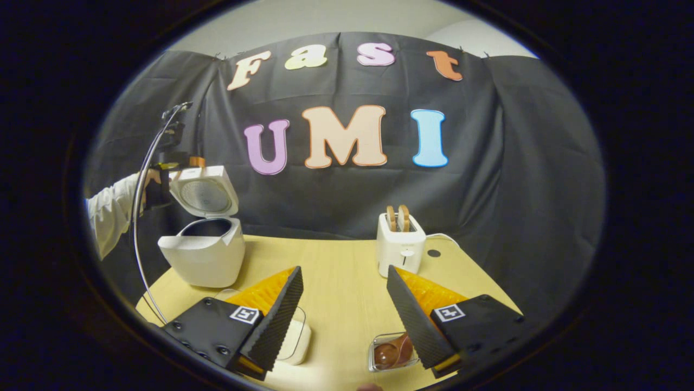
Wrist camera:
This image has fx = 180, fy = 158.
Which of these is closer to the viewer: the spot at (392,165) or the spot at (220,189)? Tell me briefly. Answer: It's the spot at (220,189).
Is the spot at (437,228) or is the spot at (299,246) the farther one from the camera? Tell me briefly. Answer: My answer is the spot at (437,228).
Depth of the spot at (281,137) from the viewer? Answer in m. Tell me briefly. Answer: It's 0.731 m away.
